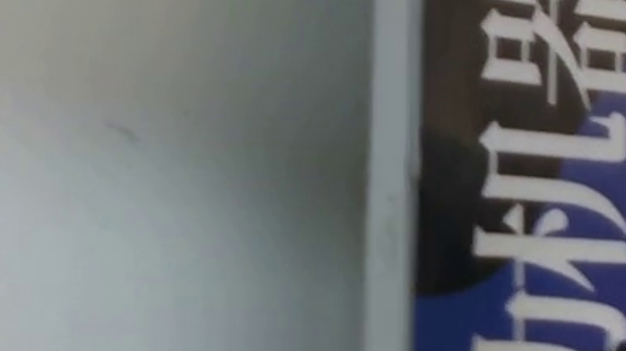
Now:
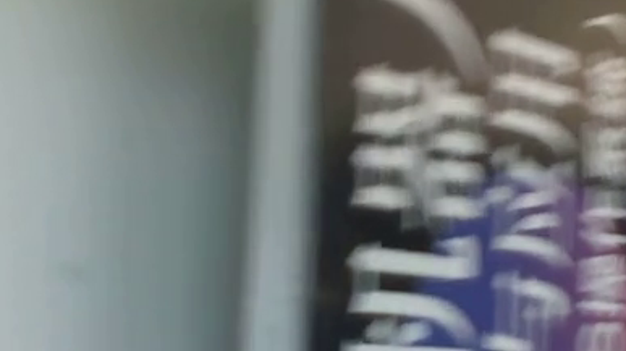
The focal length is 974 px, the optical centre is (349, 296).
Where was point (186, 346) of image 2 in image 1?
[245, 239]
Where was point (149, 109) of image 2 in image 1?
out of view
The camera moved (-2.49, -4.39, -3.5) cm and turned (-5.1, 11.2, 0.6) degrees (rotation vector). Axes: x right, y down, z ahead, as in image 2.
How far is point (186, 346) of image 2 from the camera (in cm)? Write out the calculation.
In image 1: (245, 239)
Lens distortion: small
With the camera's turn undone = (245, 239) rotated by (5.1, -11.2, -0.6) degrees = (43, 149)
Shift in y = 149 - 346 = -197 px
Pixels from centre = 149 - 296 = -147 px
Depth = (focal length · move down - pixels from centre · move ahead) / shift = (974 · (-4.39) - (-147) · (-3.5)) / (-197) = (-4275.86 - 514.5) / (-197) = -4790.36 / (-197) = 24.3 cm
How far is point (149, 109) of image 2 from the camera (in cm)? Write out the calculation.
In image 1: out of view, so can't triangulate
Estimated depth ≈ 24.1 cm
